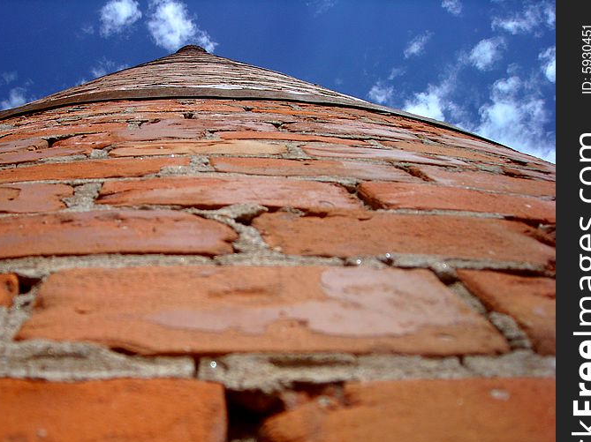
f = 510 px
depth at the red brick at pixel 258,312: 22 cm
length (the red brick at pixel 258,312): 20 cm
